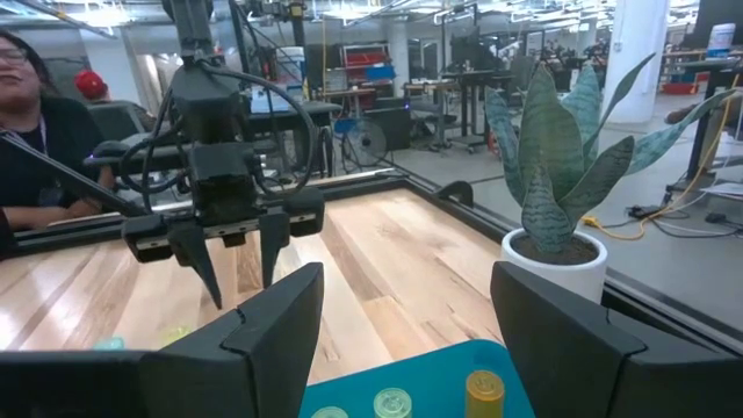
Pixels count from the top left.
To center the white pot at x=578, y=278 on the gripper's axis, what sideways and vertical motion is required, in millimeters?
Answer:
right by 171 mm and down by 115 mm
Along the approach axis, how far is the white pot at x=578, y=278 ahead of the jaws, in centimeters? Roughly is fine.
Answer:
around 19 cm
